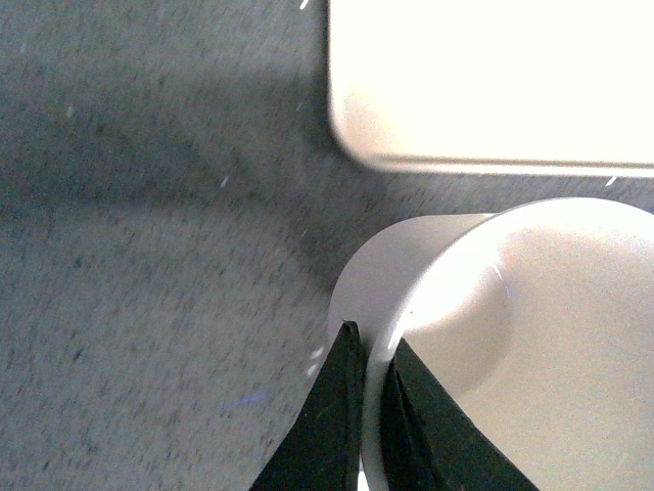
nearer the camera, the spot at (568, 205) or the spot at (478, 122)	The spot at (568, 205).
